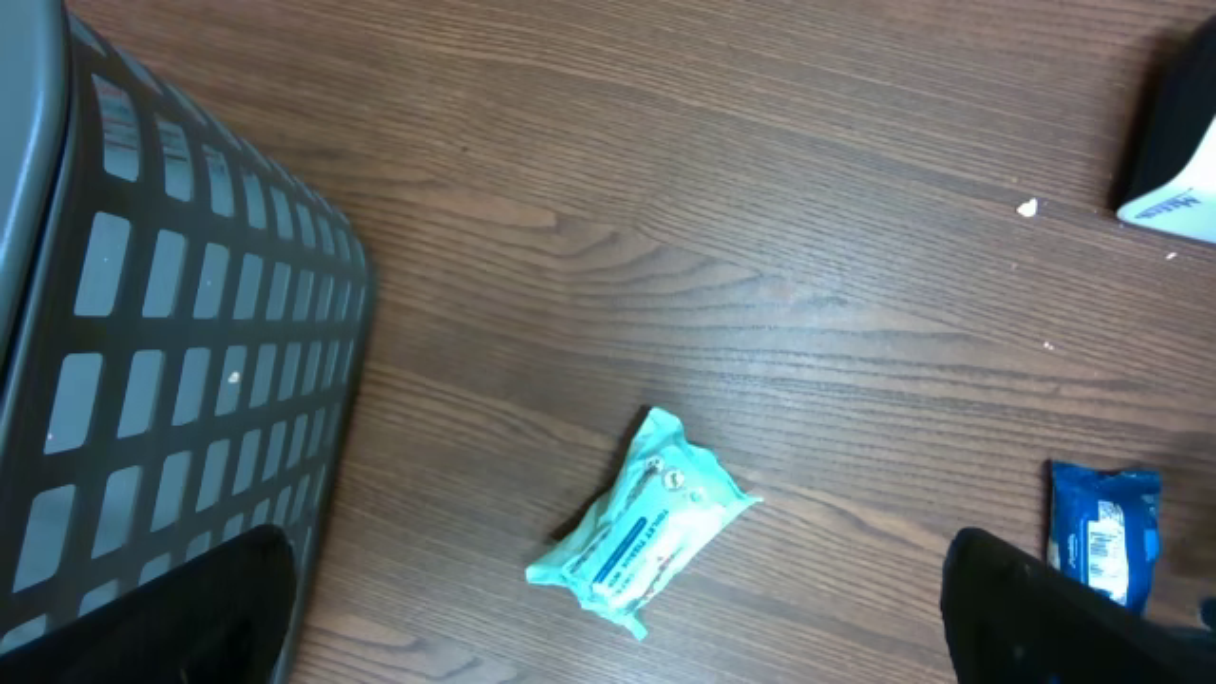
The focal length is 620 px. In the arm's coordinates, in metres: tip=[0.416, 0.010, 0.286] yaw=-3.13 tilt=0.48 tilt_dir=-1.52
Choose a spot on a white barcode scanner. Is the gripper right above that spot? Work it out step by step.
White barcode scanner: at (1171, 192)
Where the gripper would land: (620, 406)
Offset right in the image ≈ 0.292 m
Offset up in the image ≈ 0.122 m
Image right, in the arm's axes = (cos(yaw), sin(yaw)) = (cos(-3.13), sin(-3.13)) = (-1.000, -0.012)
Image up, in the arm's axes = (-sin(yaw), cos(yaw)) = (0.012, -1.000)
Move = offset right × image right + offset up × image up = 0.292 × (-1.000, -0.012) + 0.122 × (0.012, -1.000) = (-0.291, -0.126) m
Goal = tip + move = (0.416, 0.010) + (-0.291, -0.126) = (0.125, -0.116) m
Length of the move = √((-0.291)² + (-0.126)²) = 0.317 m
Lined up (within 0.02 m)? 0.317 ≥ 0.02, so no
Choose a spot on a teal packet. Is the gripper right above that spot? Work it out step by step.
Teal packet: at (673, 500)
Where the gripper would land: (620, 406)
Offset right in the image ≈ 0.031 m
Offset up in the image ≈ -0.051 m
Image right, in the arm's axes = (cos(yaw), sin(yaw)) = (cos(-3.13), sin(-3.13)) = (-1.000, -0.012)
Image up, in the arm's axes = (-sin(yaw), cos(yaw)) = (0.012, -1.000)
Move = offset right × image right + offset up × image up = 0.031 × (-1.000, -0.012) + (-0.051) × (0.012, -1.000) = (-0.032, 0.051) m
Goal = tip + move = (0.416, 0.010) + (-0.032, 0.051) = (0.384, 0.061) m
Length of the move = √((-0.032)² + 0.051²) = 0.060 m
Lined up (within 0.02 m)? 0.060 ≥ 0.02, so no
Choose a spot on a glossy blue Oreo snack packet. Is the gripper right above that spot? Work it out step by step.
Glossy blue Oreo snack packet: at (1104, 540)
Where the gripper would land: (620, 406)
Offset right in the image ≈ 0.277 m
Offset up in the image ≈ -0.070 m
Image right, in the arm's axes = (cos(yaw), sin(yaw)) = (cos(-3.13), sin(-3.13)) = (-1.000, -0.012)
Image up, in the arm's axes = (-sin(yaw), cos(yaw)) = (0.012, -1.000)
Move = offset right × image right + offset up × image up = 0.277 × (-1.000, -0.012) + (-0.070) × (0.012, -1.000) = (-0.278, 0.067) m
Goal = tip + move = (0.416, 0.010) + (-0.278, 0.067) = (0.138, 0.077) m
Length of the move = √((-0.278)² + 0.067²) = 0.286 m
Lined up (within 0.02 m)? 0.286 ≥ 0.02, so no
